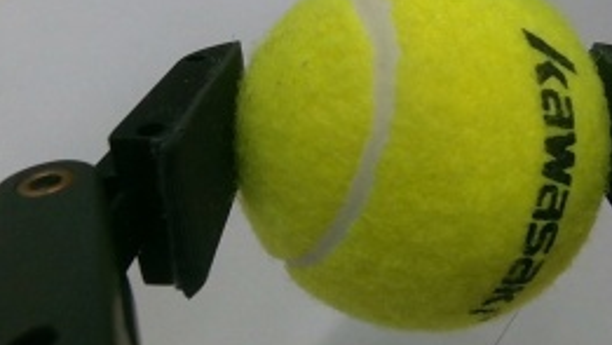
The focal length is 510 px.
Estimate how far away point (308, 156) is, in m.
0.08
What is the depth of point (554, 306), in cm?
20.8
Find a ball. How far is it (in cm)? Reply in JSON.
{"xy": [425, 139], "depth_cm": 7.6}
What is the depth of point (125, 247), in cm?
7.7
